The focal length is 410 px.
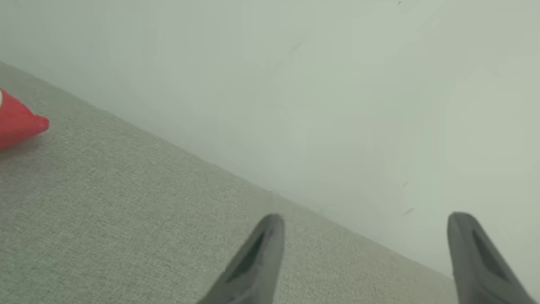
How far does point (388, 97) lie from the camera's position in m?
0.560

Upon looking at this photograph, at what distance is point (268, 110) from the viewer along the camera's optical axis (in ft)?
1.927

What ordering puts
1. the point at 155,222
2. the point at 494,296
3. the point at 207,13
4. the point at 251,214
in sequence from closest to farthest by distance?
1. the point at 494,296
2. the point at 155,222
3. the point at 251,214
4. the point at 207,13

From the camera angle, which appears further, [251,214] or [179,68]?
[179,68]

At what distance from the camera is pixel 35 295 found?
235mm

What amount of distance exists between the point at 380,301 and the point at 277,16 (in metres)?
0.371

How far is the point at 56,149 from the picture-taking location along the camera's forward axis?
36.4cm

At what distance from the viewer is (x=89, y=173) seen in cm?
35.1

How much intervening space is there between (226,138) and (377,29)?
25.2cm

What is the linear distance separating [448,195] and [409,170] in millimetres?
79

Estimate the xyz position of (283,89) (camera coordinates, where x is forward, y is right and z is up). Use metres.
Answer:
(0.576, 0.021, 0.083)

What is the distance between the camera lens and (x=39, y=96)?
44.1 cm

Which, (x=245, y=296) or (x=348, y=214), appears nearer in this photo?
(x=245, y=296)

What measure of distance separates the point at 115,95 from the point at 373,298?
17.24 inches

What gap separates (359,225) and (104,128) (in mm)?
377

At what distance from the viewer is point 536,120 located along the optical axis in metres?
0.540

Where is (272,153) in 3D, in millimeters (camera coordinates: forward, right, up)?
(607, 5, -3)

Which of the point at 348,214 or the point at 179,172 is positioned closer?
the point at 179,172

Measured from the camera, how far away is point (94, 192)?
1.090 feet

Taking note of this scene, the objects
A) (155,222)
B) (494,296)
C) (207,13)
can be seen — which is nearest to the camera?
(494,296)

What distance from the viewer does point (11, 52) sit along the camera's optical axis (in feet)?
1.993

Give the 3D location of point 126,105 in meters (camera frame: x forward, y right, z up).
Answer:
(0.611, -0.188, 0.058)

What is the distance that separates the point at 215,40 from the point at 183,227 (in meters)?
0.305
